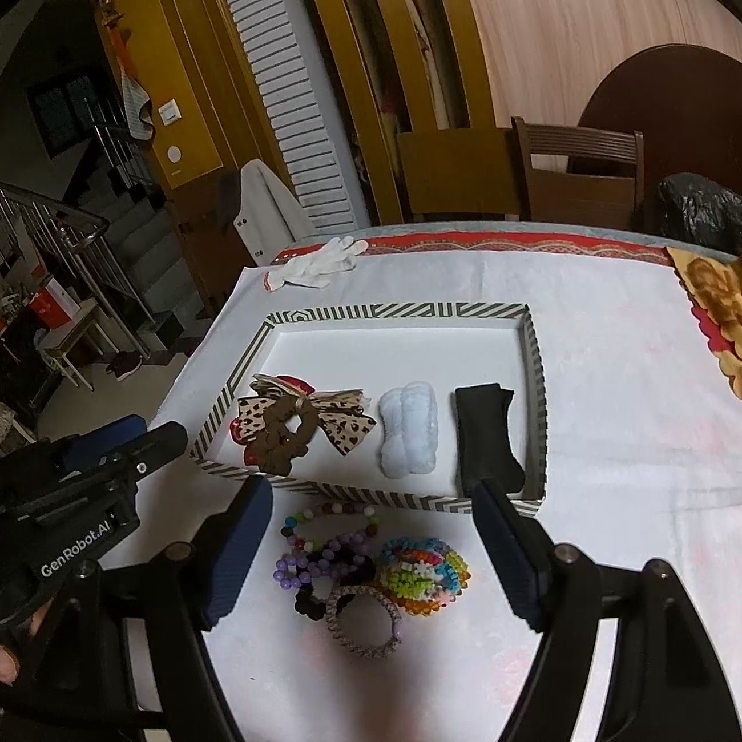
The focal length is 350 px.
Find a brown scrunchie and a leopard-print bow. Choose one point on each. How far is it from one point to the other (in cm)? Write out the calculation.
Brown scrunchie: at (275, 444), depth: about 31.3 cm
Leopard-print bow: at (342, 418), depth: about 33.2 cm
Gap in the image plane: about 6.5 cm
Depth gap = 33.2 - 31.3 = 1.9 cm
Straight-line distance = sqrt(gap in the image plane^2 + depth gap^2) = sqrt(6.5^2 + 1.9^2) = 6.8 cm
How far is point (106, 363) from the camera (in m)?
2.26
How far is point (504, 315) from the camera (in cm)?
36.7
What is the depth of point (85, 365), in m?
2.37
